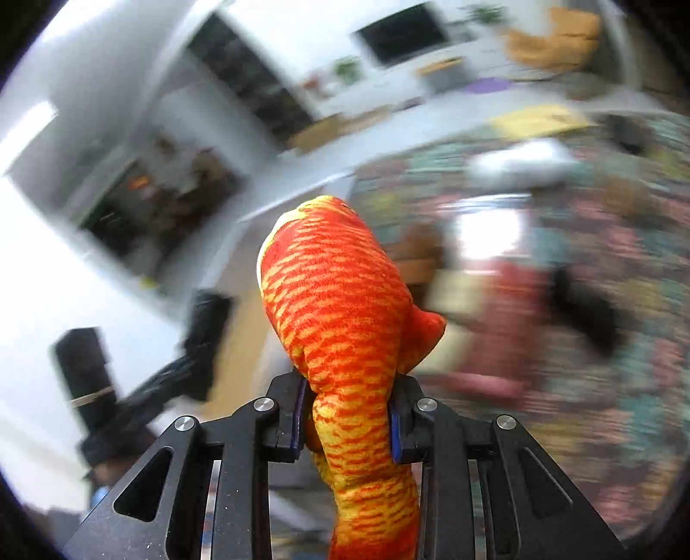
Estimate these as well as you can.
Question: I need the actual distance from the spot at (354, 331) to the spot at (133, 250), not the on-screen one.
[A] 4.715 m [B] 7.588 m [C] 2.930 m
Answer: [A] 4.715 m

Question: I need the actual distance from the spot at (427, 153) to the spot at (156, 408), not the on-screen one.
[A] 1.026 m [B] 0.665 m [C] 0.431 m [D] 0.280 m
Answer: [B] 0.665 m

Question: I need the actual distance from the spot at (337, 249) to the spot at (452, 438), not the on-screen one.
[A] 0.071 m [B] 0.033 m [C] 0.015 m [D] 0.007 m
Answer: [A] 0.071 m

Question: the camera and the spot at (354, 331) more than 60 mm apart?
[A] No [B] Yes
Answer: [B] Yes

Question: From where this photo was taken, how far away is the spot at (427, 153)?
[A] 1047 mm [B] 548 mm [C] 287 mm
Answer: [B] 548 mm

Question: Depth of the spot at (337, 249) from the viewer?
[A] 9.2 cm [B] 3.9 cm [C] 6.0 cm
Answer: [A] 9.2 cm

